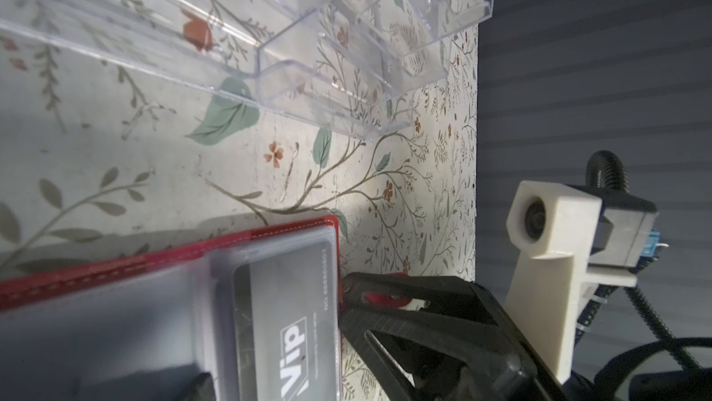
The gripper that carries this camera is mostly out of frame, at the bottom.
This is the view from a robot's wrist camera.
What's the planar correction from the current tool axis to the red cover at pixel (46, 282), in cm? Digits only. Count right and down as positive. (-6.8, -4.3)
